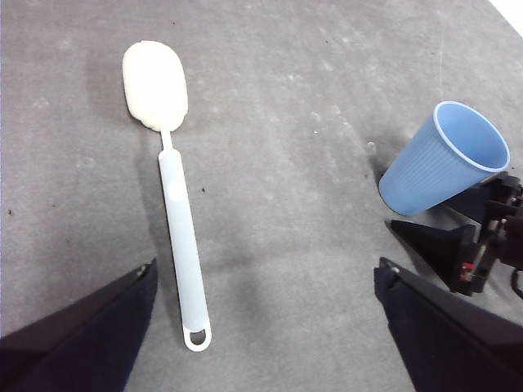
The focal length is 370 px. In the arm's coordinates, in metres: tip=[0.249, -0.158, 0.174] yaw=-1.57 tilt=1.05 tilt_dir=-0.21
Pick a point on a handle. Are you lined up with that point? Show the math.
Handle: pixel (191, 294)
Going straight down, the gripper lands at: (186, 373)
Offset right in the picture ≈ -0.006 m
Offset up in the picture ≈ 0.049 m
Picture right, in the arm's axes = (cos(yaw), sin(yaw)) = (cos(-1.57), sin(-1.57)) = (0.001, -1.000)
Picture up, in the arm's axes = (-sin(yaw), cos(yaw)) = (1.000, 0.001)
Move = offset right × picture right + offset up × picture up = -0.006 × (0.001, -1.000) + 0.049 × (1.000, 0.001) = (0.049, 0.006) m
New position = tip + move = (0.249, -0.158) + (0.049, 0.006) = (0.298, -0.152) m
Distance to move = √(0.049² + 0.006²) = 0.049 m
Lined up (within 0.02 m)? 0.049 ≥ 0.02, so no
